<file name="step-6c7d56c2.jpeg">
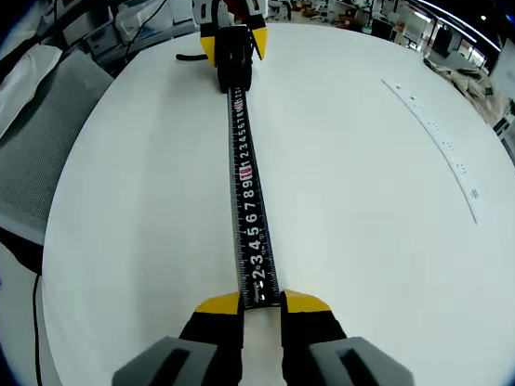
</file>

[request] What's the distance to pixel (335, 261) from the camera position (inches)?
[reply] 5.2
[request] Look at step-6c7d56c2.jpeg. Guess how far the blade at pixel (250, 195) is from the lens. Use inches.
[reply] 5.9
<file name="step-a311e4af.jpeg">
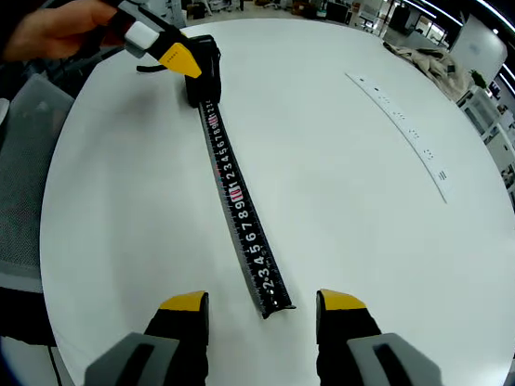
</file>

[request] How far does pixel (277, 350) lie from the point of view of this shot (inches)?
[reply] 4.8
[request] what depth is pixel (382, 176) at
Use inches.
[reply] 7.9
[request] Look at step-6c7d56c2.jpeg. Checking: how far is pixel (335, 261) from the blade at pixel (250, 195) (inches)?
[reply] 3.2
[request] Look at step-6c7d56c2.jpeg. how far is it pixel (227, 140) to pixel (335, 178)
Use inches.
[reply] 4.4
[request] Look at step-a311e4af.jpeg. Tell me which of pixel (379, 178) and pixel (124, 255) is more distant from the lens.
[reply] pixel (379, 178)
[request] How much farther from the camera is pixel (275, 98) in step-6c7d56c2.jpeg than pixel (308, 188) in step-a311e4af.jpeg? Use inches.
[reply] 1.5
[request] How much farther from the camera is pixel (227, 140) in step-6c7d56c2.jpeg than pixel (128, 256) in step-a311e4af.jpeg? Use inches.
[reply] 1.7
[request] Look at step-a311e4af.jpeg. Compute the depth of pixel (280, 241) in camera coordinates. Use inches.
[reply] 6.5
